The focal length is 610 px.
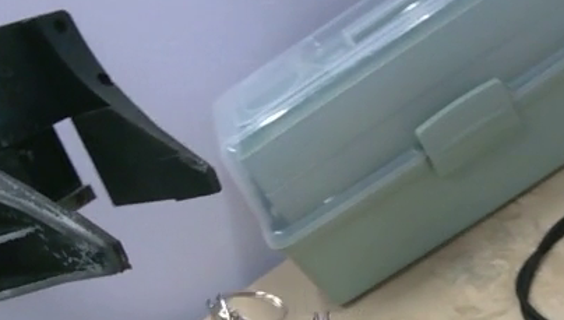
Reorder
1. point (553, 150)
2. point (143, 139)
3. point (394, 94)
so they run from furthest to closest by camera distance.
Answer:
point (553, 150), point (394, 94), point (143, 139)

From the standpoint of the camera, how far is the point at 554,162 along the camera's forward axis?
58.8cm

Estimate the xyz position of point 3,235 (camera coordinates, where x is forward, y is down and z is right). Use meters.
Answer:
(0.244, 0.030, -0.109)

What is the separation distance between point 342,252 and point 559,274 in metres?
0.199

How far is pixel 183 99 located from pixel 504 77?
0.361m

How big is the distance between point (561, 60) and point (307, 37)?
0.270 meters

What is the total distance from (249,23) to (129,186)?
17.49 inches

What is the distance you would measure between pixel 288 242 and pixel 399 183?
0.386 ft

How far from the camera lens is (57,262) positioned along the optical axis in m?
0.240

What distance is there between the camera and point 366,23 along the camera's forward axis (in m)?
0.612

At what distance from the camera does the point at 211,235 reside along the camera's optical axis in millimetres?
777

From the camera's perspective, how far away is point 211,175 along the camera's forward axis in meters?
0.282

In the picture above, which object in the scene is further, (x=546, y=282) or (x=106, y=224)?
(x=106, y=224)

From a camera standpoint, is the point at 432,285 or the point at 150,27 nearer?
the point at 432,285

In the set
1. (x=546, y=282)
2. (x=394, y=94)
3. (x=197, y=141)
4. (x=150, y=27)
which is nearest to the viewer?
(x=546, y=282)

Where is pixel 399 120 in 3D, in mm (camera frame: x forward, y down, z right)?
(552, -35, 108)

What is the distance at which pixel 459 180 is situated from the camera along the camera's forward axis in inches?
22.48

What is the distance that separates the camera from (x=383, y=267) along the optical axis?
1.975 ft

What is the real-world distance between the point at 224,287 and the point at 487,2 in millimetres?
480

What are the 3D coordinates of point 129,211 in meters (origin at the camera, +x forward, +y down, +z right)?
(0.745, 0.064, -0.183)

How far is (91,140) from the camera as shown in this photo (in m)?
0.308

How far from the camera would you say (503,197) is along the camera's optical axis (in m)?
0.594
